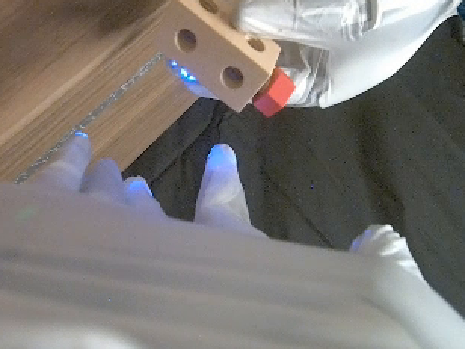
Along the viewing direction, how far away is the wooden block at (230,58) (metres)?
0.171 metres.
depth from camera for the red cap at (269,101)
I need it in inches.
7.3 inches.
